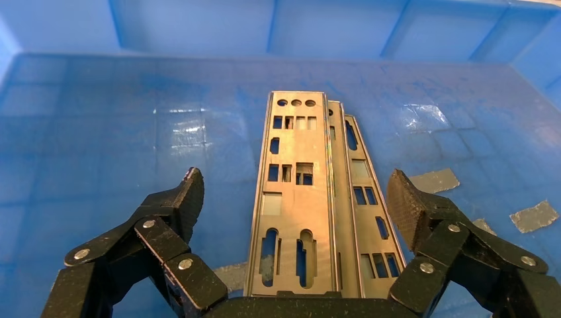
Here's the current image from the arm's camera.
How far back from the lens is point (380, 165)? Give it in millimetres.
=> 285
What distance separates point (228, 20) from the camera? Give it in millimetres.
=> 305
Point (228, 20) from point (51, 72), distance? Give it in millimetres.
=> 181
From the camera's viewpoint, is point (241, 207) closer in than point (155, 79)? Answer yes or no.
=> Yes.
What is the distance between the camera and point (221, 123)? Give it in millimetres.
=> 279
